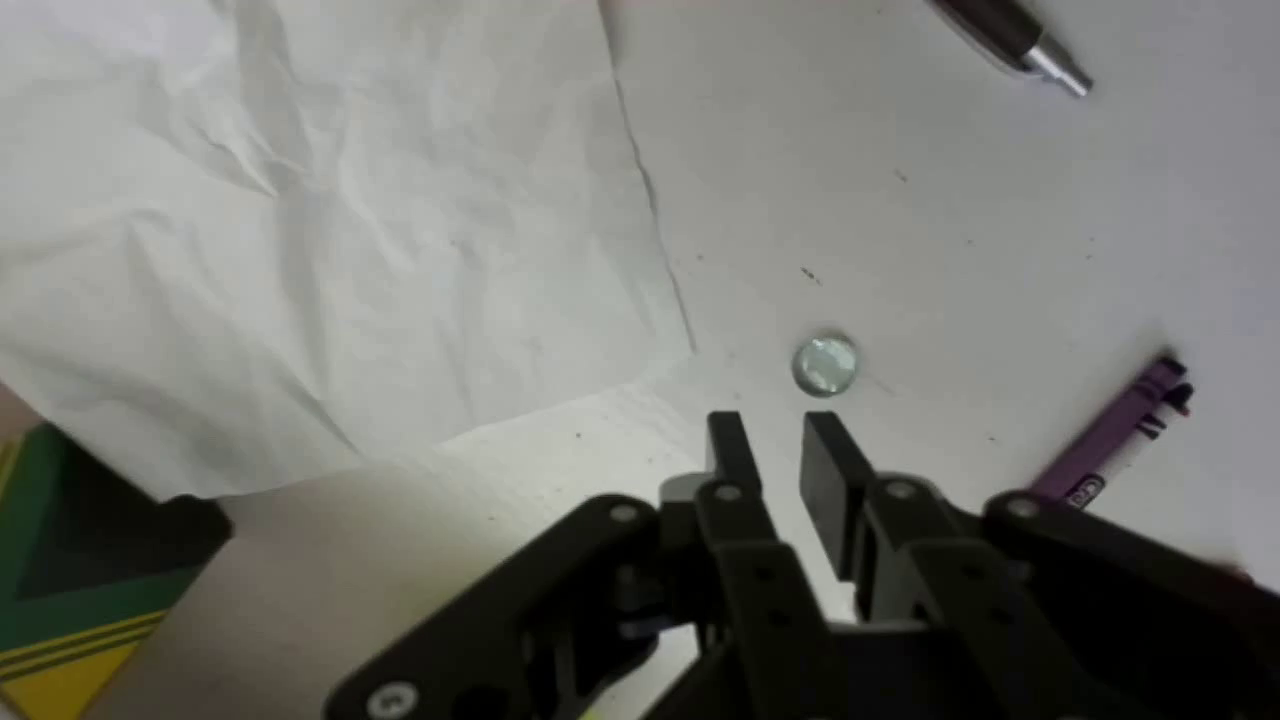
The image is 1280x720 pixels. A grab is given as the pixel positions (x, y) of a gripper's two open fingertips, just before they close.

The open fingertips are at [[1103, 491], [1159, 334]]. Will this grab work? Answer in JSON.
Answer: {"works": false, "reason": "slips"}

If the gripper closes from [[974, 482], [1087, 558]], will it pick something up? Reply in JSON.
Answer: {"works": false, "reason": "misses"}

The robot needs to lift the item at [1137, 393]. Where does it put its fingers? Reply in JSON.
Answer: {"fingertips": [[1072, 372], [1185, 457]]}

